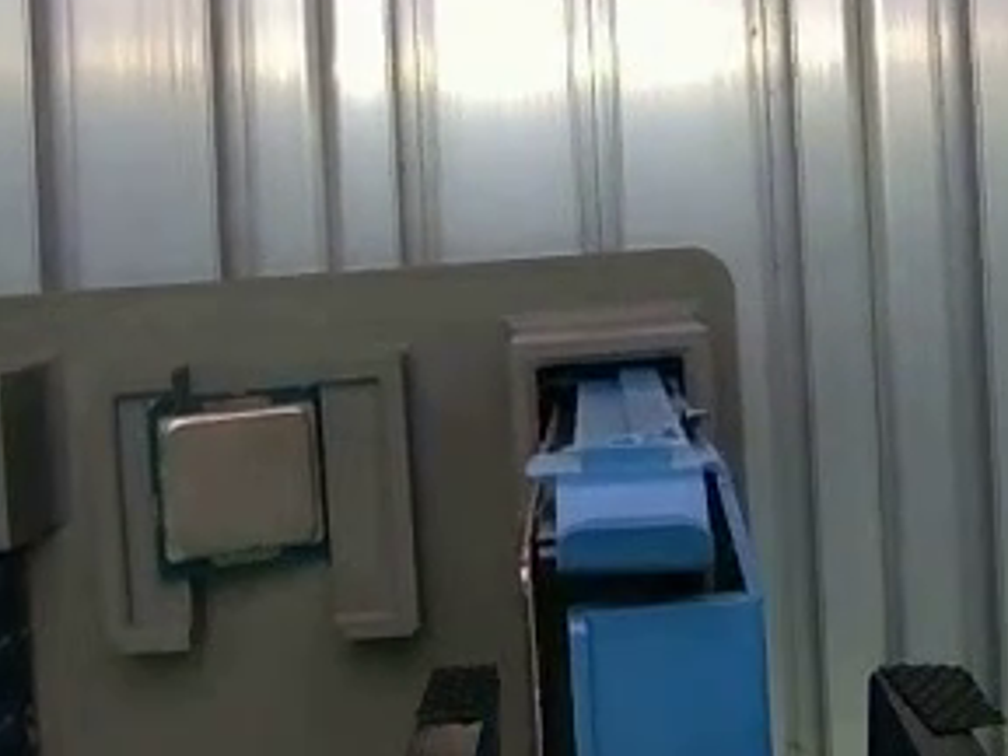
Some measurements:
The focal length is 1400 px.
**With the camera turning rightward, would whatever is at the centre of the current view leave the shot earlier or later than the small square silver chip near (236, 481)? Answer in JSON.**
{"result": "later"}

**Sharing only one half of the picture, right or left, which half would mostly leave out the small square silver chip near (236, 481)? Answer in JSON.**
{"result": "right"}

